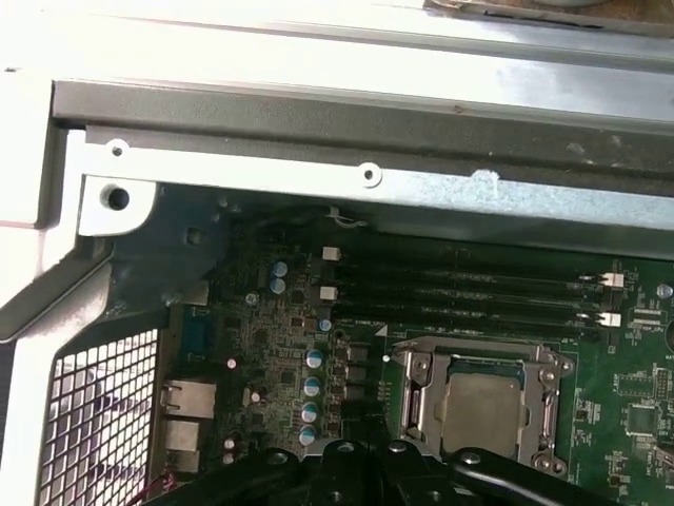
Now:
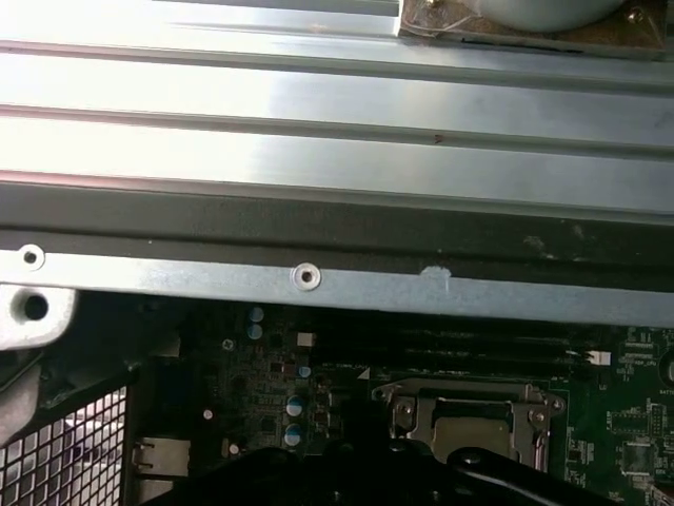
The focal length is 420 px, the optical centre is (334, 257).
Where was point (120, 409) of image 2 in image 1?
[152, 350]
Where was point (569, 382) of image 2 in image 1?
[578, 344]
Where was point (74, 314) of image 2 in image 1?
[153, 207]
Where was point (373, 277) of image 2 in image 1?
[428, 177]
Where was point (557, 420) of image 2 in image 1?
[566, 381]
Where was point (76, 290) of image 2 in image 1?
[157, 183]
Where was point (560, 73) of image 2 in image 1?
[580, 48]
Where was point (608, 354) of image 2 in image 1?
[618, 316]
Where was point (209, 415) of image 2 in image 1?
[232, 364]
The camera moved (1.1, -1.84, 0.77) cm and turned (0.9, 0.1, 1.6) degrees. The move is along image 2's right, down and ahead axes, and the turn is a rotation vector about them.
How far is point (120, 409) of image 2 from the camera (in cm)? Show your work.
Same point in image 1: (152, 350)
Lens distortion: small
Corrected for the turn = (152, 350) rotated by (-0.9, -0.1, -1.6) degrees = (153, 362)
Disparity in y = 362 - 409 = -47 px
Pixels from centre = 362 - 257 = 105 px
Depth = (focal length * move down - pixels from centre * move ahead) / disparity = (420 * (-1.84) - 105 * 0.77) / (-47) = (-772.8 - 80.85) / (-47) = -853.65 / (-47) = 18.2 cm
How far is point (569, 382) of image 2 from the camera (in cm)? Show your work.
Same point in image 1: (578, 344)
Lens distortion: small
Corrected for the turn = (578, 344) rotated by (-0.9, -0.1, -1.6) degrees = (580, 344)
Disparity in y = 344 - 382 = -38 px
Pixels from centre = 344 - 257 = 87 px
Depth = (focal length * move down - pixels from centre * move ahead) / disparity = (420 * (-1.84) - 87 * 0.77) / (-38) = (-772.8 - 66.99) / (-38) = -839.79 / (-38) = 22.1 cm
